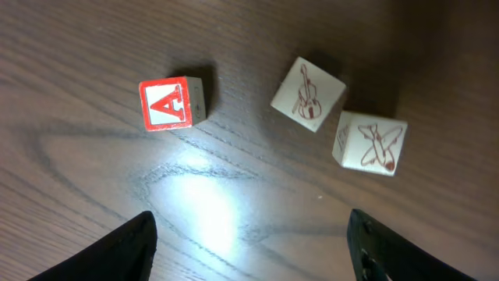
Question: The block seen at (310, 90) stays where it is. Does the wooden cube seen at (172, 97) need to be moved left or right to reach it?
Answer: right

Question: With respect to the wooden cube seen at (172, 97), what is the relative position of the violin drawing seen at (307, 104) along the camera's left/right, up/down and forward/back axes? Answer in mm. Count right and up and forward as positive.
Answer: [+76, -5, -7]

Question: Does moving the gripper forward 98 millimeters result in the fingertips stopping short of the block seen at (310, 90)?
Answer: no

